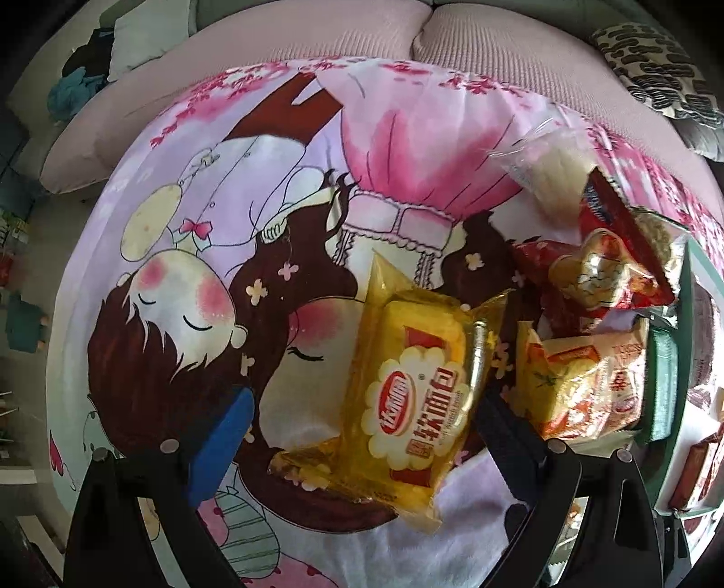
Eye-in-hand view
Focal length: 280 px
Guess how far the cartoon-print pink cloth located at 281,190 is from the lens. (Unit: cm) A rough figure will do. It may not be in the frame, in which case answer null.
Approx. 15 cm.
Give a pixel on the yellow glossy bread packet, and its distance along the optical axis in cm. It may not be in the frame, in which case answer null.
412,388, 9 cm
